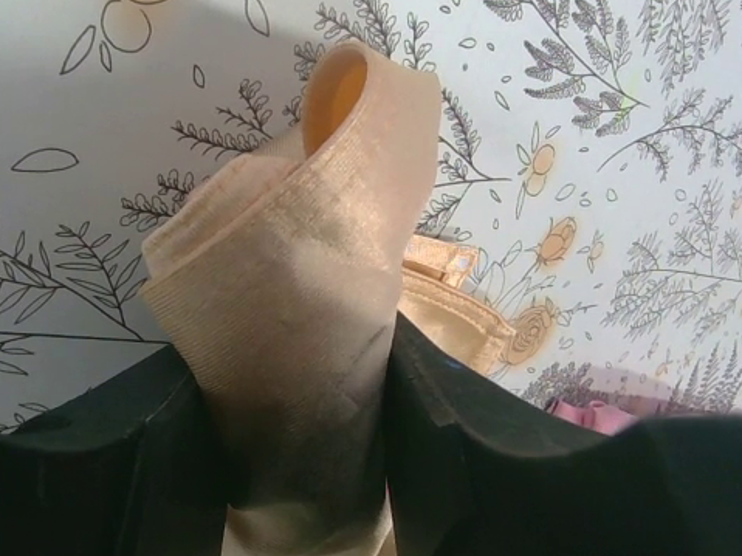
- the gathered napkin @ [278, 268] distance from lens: 9.4 cm.
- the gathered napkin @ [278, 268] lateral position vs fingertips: 0.4 cm left.
